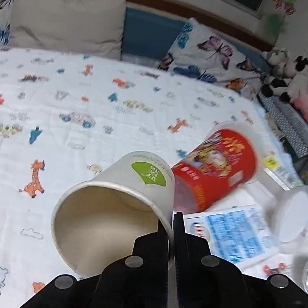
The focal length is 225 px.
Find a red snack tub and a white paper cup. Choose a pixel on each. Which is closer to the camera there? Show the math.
Red snack tub: pixel (215, 165), depth ≈ 22.8 cm
White paper cup: pixel (113, 206), depth ≈ 14.6 cm
Comparison: 14.6 < 22.8
Closer: white paper cup
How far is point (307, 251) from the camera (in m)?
0.27
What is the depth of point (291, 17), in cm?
128.4
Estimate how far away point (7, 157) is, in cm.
21.7
